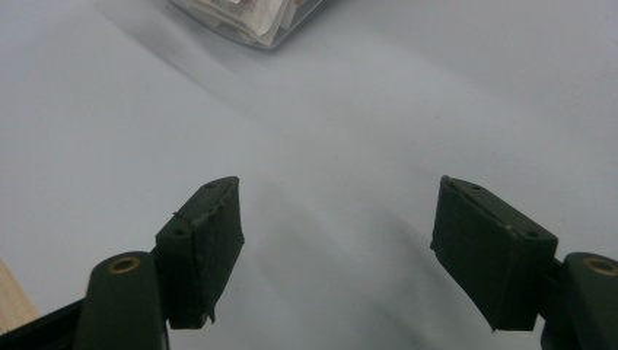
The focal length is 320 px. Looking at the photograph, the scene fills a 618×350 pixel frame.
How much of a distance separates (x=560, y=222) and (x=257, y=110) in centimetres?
13.1

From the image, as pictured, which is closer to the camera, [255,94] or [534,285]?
[534,285]

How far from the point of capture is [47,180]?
13.4cm

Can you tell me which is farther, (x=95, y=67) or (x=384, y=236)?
(x=95, y=67)

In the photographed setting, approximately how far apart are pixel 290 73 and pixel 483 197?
109 millimetres

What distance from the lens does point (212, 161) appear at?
0.14 m

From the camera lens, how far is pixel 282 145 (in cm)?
13.8

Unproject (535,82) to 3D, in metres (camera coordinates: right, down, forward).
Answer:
(0.109, -0.044, 0.151)

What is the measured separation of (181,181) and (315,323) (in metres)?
0.08

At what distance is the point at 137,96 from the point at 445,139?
0.14m

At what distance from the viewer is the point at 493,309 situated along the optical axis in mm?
70

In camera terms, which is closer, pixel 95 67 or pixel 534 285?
pixel 534 285

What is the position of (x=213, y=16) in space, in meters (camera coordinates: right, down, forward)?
(-0.048, -0.080, 0.160)

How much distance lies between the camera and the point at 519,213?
0.07 m

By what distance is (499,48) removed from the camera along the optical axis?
0.16 meters

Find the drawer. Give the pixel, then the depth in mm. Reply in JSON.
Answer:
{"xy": [248, 18], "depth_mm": 150}

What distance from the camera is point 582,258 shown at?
2.48 inches

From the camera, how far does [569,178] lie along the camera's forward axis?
127 mm
